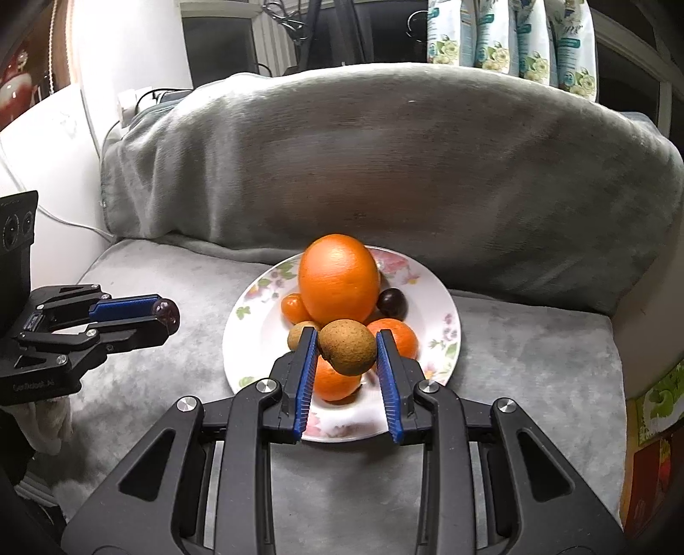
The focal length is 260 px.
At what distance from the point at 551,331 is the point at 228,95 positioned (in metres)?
0.366

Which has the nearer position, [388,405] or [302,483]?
[388,405]

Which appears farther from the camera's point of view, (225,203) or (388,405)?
(225,203)

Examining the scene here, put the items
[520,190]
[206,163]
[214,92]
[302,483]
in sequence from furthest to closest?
[206,163] > [214,92] > [520,190] > [302,483]

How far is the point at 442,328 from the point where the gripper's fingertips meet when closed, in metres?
0.087

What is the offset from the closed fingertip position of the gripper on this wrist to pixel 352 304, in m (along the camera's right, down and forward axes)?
(0.005, -0.012, 0.056)

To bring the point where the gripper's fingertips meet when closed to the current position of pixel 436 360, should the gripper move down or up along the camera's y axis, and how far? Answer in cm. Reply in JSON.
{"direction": "down", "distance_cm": 2.5}

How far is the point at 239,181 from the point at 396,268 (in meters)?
0.171

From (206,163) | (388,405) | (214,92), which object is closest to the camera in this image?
(388,405)

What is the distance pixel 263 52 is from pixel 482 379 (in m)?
1.134

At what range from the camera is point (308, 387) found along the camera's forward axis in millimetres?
89

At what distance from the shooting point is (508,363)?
0.555ft

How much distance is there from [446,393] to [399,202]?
6.35 inches

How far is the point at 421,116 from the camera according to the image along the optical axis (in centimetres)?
15.2

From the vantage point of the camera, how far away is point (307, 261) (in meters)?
0.199

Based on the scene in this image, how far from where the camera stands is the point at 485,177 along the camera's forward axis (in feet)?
0.532

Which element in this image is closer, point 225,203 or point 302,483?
point 302,483

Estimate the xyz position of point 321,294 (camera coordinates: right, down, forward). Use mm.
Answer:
(-16, 18, 187)

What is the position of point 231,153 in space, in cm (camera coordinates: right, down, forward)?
(-10.5, -10.9, 21.3)

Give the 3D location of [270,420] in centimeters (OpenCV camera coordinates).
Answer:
(-2.2, 4.5, 6.7)

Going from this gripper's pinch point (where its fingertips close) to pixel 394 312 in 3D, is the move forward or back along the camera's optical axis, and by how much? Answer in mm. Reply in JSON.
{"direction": "forward", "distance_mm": 77}

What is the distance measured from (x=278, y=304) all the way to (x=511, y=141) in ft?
0.752

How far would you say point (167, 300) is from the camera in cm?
13.8

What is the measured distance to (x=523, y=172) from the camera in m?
0.146

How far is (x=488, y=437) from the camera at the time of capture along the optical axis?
62 millimetres

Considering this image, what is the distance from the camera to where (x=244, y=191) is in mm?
238

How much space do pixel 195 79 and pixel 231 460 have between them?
2.856 feet
